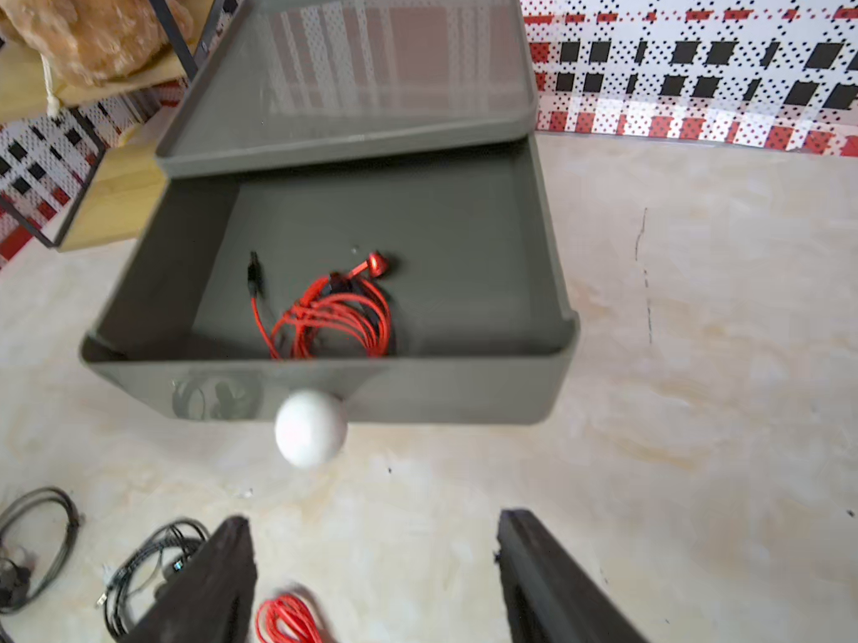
the round white knob grasp width = 27 millimeters
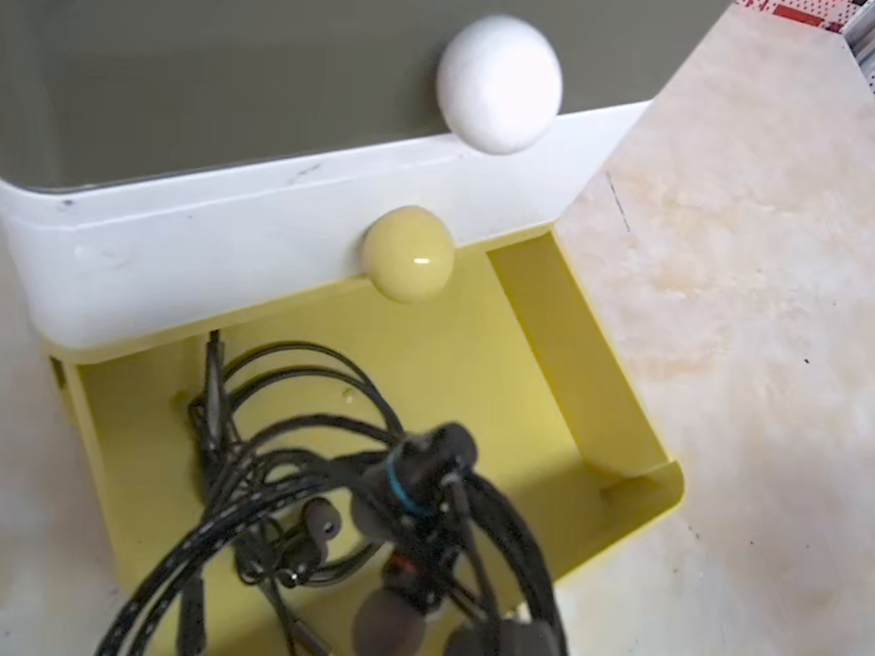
the yellow knob grasp width = 27 millimeters
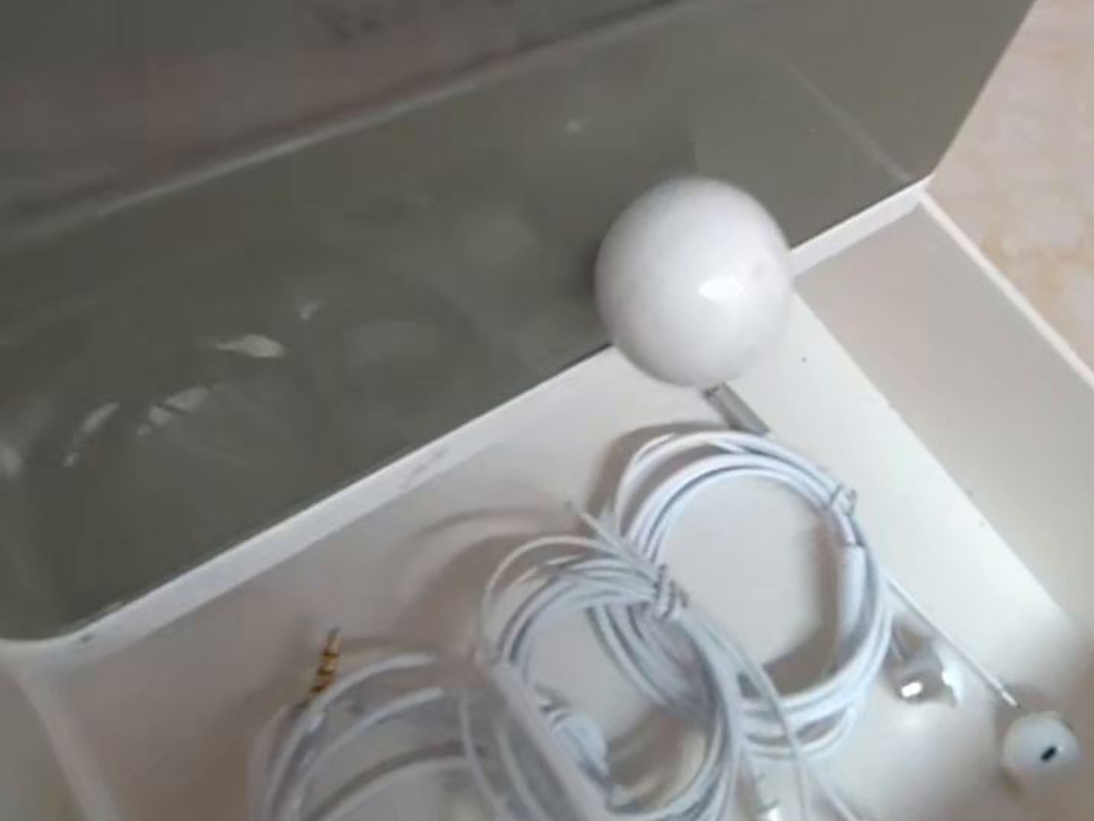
the white knob located at (691,265) grasp width = 27 millimeters
